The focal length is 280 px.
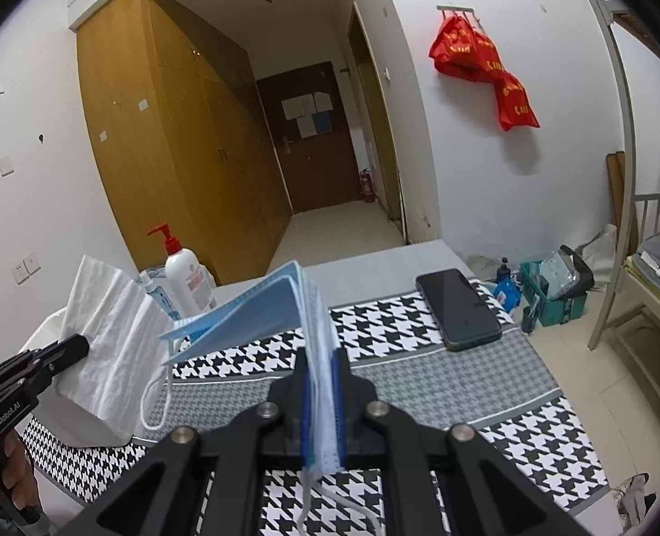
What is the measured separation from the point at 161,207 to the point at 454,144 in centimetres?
157.4

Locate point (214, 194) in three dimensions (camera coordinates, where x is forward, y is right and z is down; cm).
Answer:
(171.1, -76.5, -50.0)

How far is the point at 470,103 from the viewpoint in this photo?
1.007m

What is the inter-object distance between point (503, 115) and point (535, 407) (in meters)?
1.304

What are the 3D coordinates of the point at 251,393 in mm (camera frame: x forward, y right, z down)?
(306, -95, 153)

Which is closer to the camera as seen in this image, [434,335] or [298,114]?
[434,335]

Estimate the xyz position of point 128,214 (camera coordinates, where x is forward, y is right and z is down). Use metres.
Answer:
(1.380, -1.246, -0.353)

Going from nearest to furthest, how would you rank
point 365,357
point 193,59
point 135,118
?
1. point 365,357
2. point 135,118
3. point 193,59

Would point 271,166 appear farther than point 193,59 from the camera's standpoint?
Yes

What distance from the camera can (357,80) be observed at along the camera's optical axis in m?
2.456

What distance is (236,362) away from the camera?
36.5cm

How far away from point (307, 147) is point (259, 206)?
1474 millimetres

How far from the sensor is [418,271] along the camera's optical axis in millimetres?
469

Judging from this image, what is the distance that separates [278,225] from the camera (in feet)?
10.390

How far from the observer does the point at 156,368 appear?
0.200 metres

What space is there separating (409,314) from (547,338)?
1.213 m

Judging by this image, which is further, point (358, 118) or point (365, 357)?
point (358, 118)

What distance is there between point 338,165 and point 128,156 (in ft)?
9.432

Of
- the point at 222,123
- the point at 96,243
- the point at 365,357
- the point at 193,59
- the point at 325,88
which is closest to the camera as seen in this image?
the point at 365,357

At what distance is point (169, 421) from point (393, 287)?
0.391 meters

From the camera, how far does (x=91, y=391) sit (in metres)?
0.140

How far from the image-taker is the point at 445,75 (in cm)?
95.9

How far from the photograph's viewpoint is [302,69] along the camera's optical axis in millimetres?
3039
